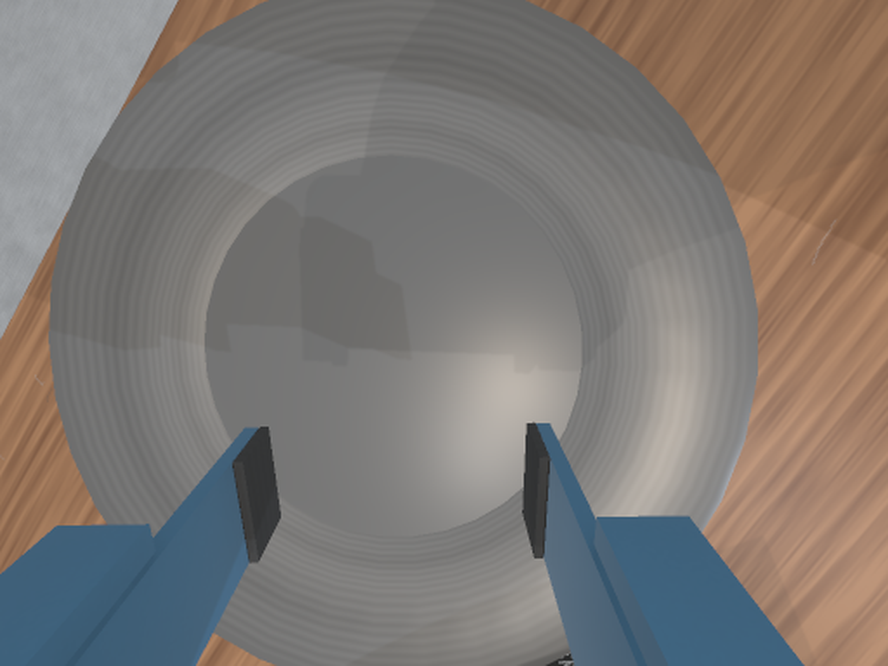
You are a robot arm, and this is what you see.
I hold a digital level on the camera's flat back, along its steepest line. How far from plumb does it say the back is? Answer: 83 degrees
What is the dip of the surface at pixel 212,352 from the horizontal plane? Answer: 1 degree
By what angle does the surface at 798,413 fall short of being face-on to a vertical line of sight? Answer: 0 degrees
